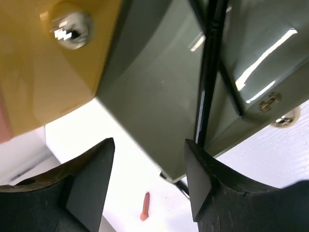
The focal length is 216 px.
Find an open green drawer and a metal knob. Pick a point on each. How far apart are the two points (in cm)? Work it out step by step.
Open green drawer: pixel (157, 96), depth ≈ 21.6 cm
Metal knob: pixel (66, 24), depth ≈ 10.6 cm
Offset across the image ≈ 5.2 cm
Depth offset = 21.6 − 10.6 = 11.0 cm
Total distance = √(offset across the image² + depth offset²) = √(5.2² + 11.0²) = 12.2 cm
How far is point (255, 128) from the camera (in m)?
0.13
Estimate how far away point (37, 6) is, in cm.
9.7
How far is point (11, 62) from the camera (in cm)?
11.1
